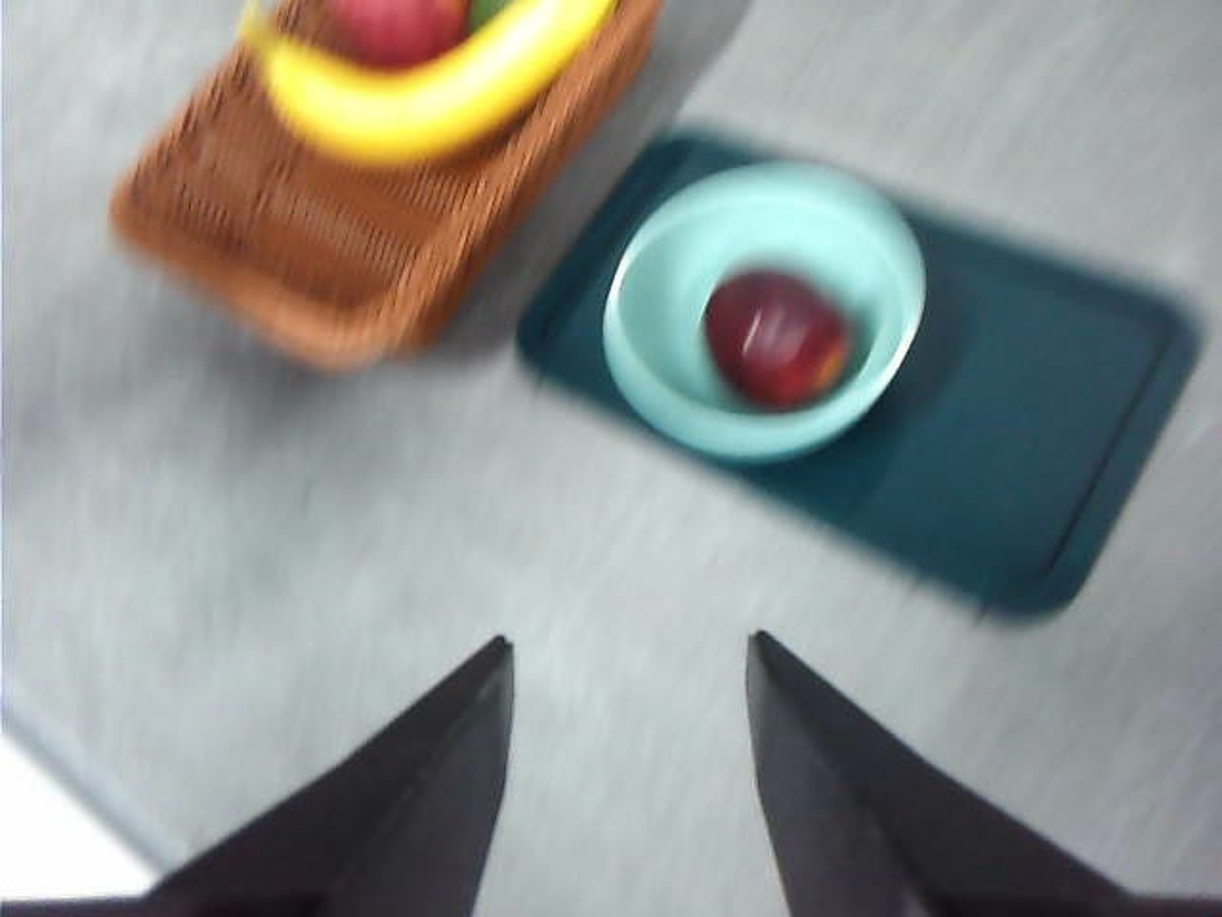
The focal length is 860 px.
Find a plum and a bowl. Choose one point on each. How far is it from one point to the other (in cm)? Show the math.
Plum: at (774, 337), depth ≈ 33.7 cm
Bowl: at (657, 352), depth ≈ 36.4 cm
Difference in the image plane ≈ 4.5 cm
Depth difference = 36.4 - 33.7 = 2.7 cm
Total distance = √(difference in the image plane² + depth difference²) = √(4.5² + 2.7²) = 5.2 cm
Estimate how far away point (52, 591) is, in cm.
41.6
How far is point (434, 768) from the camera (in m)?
0.086
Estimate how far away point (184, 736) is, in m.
0.374
